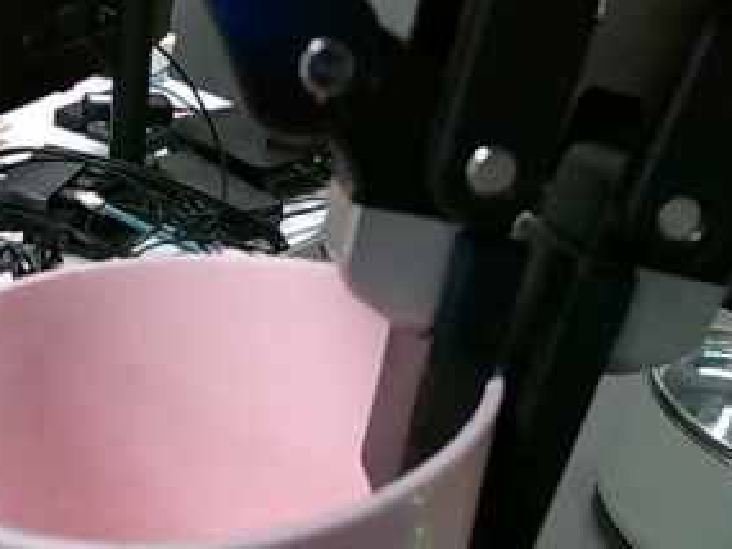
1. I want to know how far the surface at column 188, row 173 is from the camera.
124.7 cm
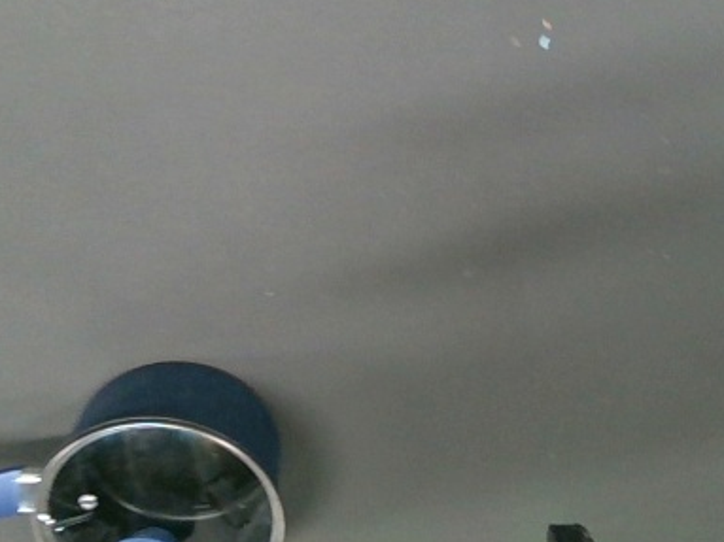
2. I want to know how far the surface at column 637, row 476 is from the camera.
60.9 cm
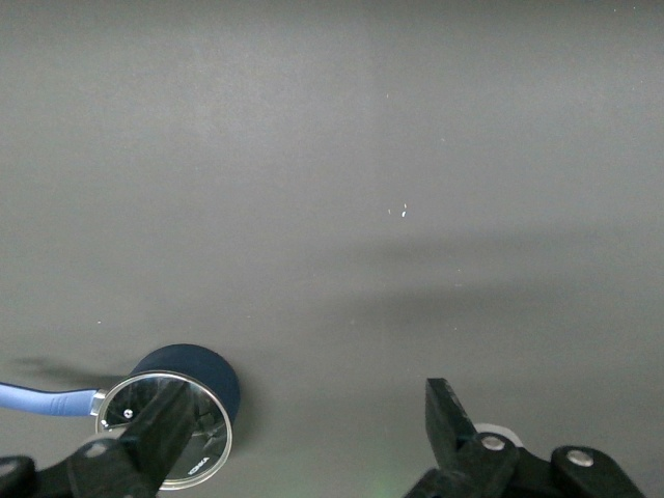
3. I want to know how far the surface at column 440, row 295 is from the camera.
55.5 cm
